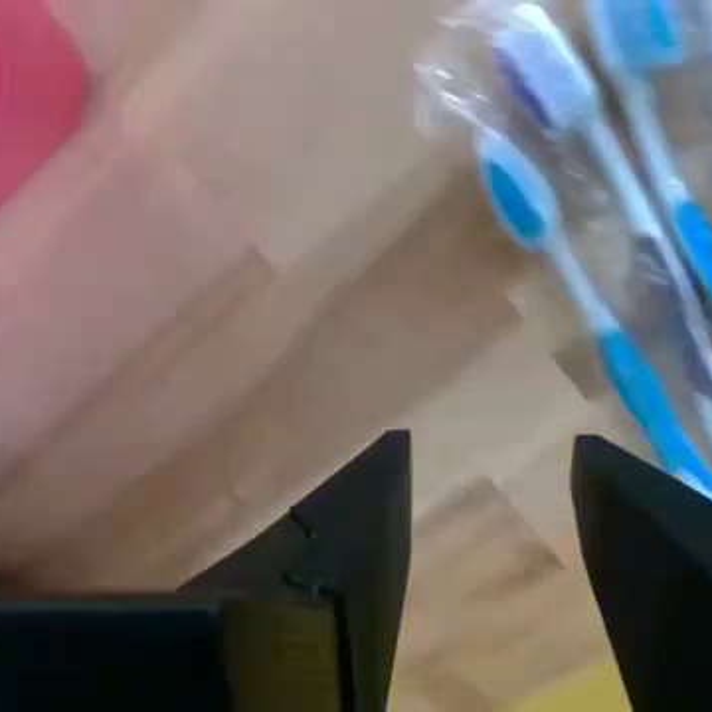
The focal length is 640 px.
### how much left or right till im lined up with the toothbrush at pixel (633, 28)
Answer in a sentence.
Lining my fingers up with the toothbrush at pixel (633, 28) takes a sideways move of 1.6 in right.

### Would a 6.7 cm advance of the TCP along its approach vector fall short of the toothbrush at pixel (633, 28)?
yes

